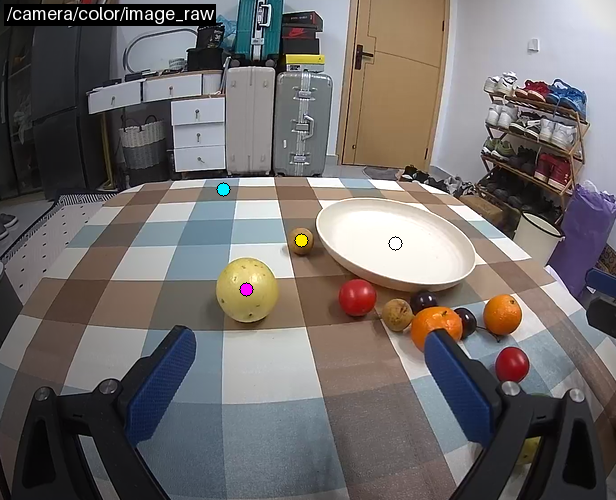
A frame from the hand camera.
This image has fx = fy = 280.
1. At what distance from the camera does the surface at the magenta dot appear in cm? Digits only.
19.4
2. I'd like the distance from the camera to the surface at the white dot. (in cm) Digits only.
34.0
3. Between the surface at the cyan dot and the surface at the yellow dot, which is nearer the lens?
surface at the yellow dot
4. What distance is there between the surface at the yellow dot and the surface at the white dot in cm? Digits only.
12.8
